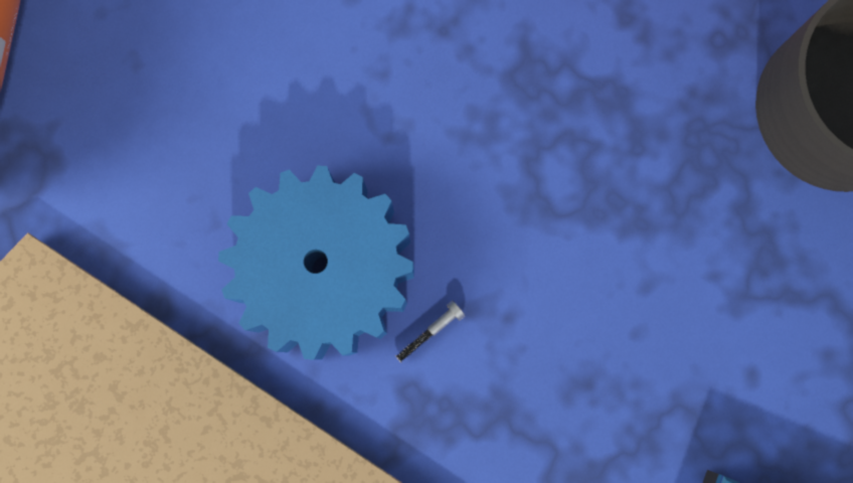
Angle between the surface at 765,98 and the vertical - 1 degree
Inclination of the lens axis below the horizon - 83 degrees
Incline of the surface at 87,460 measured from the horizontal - 21 degrees
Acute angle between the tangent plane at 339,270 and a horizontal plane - 0 degrees
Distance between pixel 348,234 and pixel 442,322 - 1.4 inches
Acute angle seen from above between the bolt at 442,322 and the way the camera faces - 52 degrees
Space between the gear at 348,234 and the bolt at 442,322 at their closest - 0.2 inches
